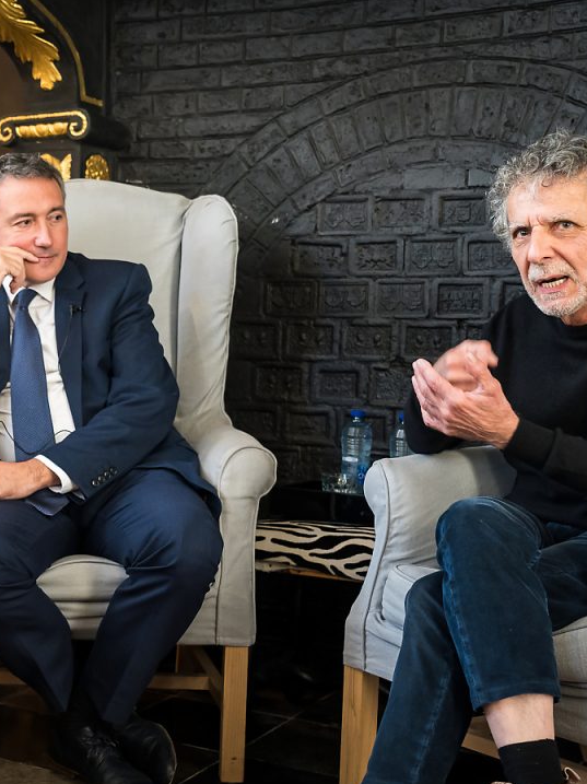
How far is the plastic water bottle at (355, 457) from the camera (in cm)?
288.5
